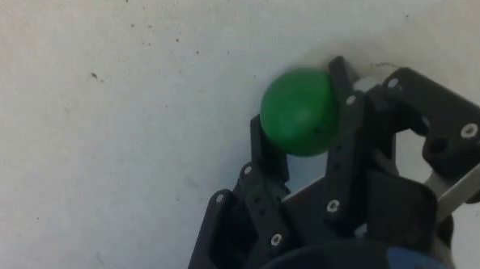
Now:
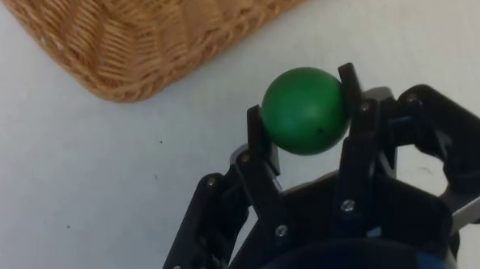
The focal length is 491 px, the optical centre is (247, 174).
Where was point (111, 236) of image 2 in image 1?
out of view
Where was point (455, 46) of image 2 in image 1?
out of view
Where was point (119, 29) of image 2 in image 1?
out of view
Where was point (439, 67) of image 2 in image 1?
out of view
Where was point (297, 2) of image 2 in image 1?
out of view
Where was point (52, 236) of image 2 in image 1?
out of view
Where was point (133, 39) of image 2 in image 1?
out of view
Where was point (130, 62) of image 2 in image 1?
out of view
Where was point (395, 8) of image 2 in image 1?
out of view
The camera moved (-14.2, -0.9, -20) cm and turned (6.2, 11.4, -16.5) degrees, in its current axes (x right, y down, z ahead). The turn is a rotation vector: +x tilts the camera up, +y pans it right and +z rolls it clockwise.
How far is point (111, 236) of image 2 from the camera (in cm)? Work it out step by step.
Same point in image 1: out of view, so can't triangulate
Depth by eye ≈ 51.6 cm
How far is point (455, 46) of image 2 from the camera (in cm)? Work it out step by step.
Same point in image 1: out of view, so can't triangulate
Depth by eye ≈ 39.9 cm
